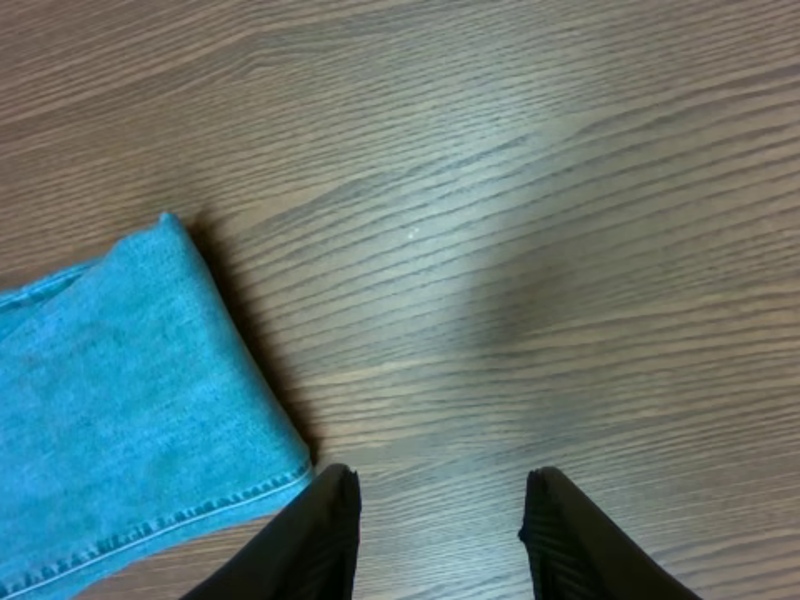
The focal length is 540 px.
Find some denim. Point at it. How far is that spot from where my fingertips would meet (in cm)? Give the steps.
Where the fingertips would meet: at (439, 496), depth ~ 9.5 cm
Denim: at (105, 442), depth ~ 34.9 cm
Forward = object depth - fingertip depth = 34.9 - 9.5 = 25.4 cm
Right of the fingertips ~ -21.7 cm
Down from the fingertips ~ 5.9 cm
Distance = sqrt(forward**2 + right**2 + down**2) = sqrt(25.4**2 + (-21.7)**2 + 5.9**2) = 33.9 cm
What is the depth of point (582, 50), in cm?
31.7
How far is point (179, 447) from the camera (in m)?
0.343
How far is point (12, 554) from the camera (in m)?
0.372
